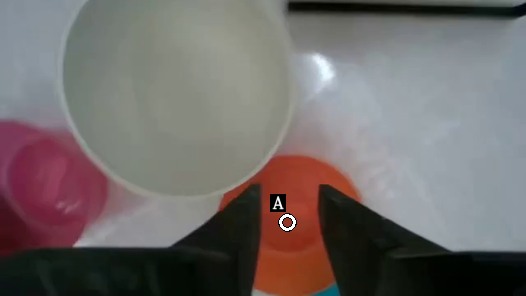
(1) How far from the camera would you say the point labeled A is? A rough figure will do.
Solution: 0.24m
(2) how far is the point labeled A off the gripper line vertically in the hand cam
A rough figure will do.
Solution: 0.09m down
